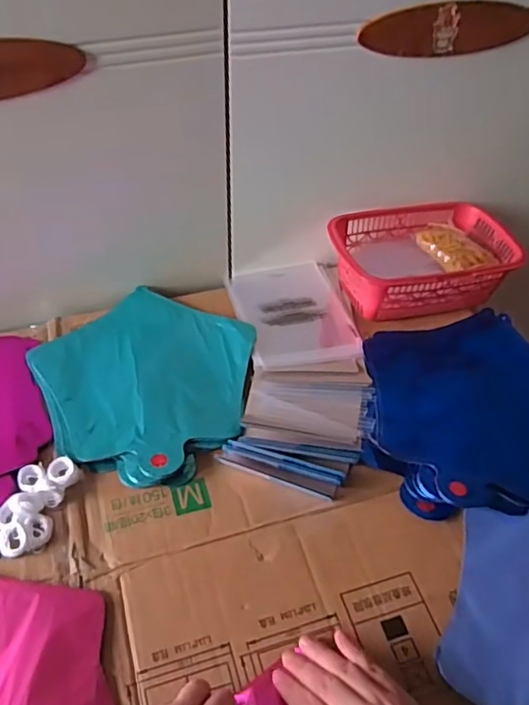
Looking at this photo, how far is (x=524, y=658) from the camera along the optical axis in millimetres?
445

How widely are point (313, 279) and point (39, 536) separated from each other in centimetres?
46.9

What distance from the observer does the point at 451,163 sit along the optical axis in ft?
2.571

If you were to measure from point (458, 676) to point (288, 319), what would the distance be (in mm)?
415

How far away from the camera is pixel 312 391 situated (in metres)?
0.604

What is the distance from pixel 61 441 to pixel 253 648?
0.269 m

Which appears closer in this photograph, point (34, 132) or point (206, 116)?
point (34, 132)

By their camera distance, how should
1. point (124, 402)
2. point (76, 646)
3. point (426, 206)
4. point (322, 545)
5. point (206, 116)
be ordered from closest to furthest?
point (76, 646), point (322, 545), point (124, 402), point (206, 116), point (426, 206)

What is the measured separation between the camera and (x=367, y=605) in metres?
0.476

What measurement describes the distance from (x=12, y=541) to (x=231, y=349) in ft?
0.977

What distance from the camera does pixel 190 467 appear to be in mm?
558

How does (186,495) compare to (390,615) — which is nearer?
(390,615)

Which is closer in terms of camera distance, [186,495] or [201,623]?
[201,623]

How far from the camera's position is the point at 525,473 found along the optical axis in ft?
1.840

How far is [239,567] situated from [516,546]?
9.72 inches

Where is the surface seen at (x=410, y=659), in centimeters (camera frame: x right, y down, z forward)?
(11.6, 24.6, 44.9)

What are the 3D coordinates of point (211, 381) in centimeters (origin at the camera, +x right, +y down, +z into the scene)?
(-5.8, 3.5, 62.5)

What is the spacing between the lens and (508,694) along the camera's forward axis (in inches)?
16.84

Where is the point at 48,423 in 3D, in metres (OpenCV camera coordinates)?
(-0.221, 0.075, 0.582)

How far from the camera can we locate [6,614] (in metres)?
0.449

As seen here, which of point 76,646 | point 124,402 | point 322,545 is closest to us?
point 76,646

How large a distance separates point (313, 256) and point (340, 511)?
15.02 inches

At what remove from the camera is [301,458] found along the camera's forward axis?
0.538 m
